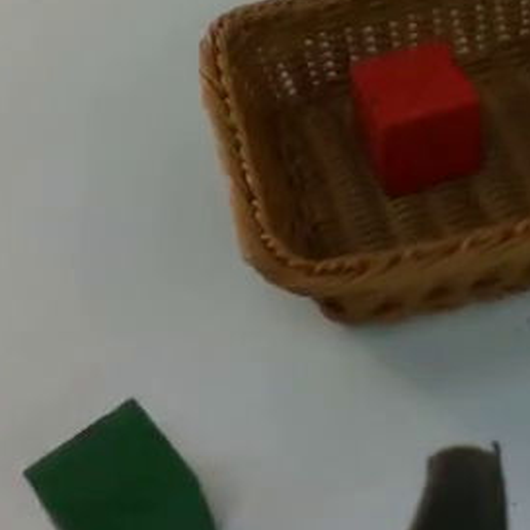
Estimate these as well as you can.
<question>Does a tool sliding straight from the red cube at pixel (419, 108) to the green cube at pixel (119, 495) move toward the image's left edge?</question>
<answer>yes</answer>
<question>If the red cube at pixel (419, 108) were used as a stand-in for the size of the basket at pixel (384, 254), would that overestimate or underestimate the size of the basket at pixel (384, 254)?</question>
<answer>underestimate</answer>
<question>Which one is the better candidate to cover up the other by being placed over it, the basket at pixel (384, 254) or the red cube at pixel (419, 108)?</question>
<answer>the basket</answer>
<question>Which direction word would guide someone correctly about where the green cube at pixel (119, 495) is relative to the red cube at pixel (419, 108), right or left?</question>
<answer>left</answer>
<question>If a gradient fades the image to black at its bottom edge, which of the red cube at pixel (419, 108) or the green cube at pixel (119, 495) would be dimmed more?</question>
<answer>the green cube</answer>
